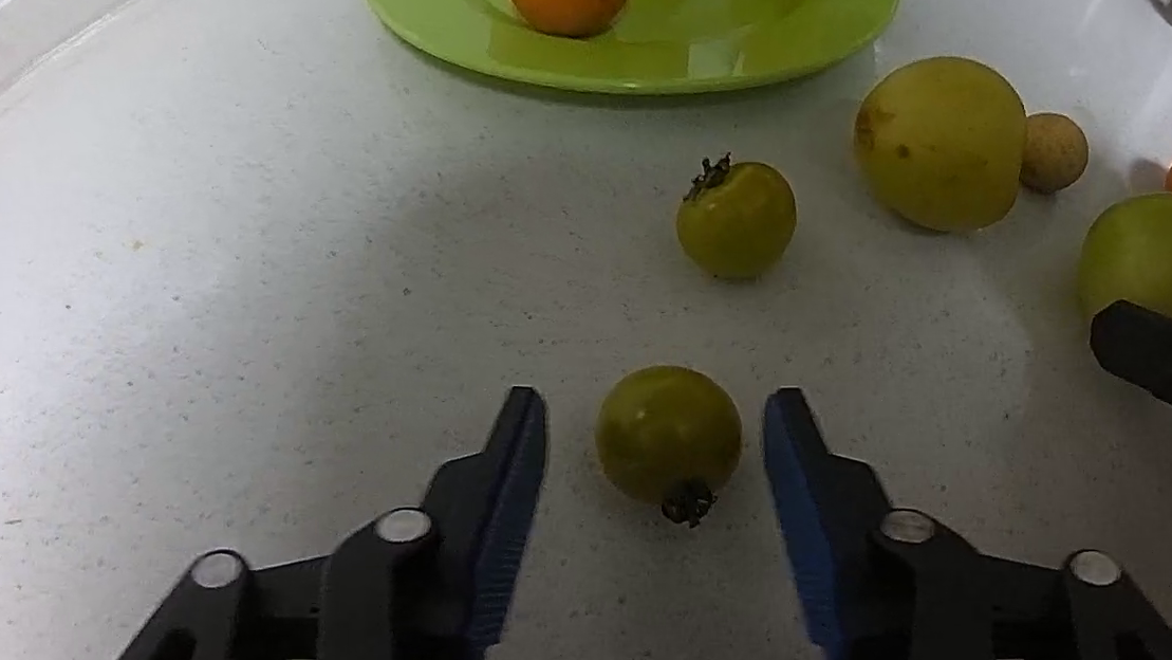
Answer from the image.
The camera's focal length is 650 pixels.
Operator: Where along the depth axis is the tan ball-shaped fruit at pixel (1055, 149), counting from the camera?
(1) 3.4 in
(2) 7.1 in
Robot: (2) 7.1 in
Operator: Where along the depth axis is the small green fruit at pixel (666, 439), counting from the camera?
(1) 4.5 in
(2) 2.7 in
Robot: (1) 4.5 in
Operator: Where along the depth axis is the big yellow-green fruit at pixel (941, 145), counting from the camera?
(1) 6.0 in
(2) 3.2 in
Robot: (1) 6.0 in
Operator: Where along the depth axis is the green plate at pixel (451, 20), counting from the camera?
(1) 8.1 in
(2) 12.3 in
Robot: (1) 8.1 in
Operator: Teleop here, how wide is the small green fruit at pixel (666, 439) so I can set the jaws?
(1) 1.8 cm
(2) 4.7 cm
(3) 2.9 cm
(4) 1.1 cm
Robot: (3) 2.9 cm
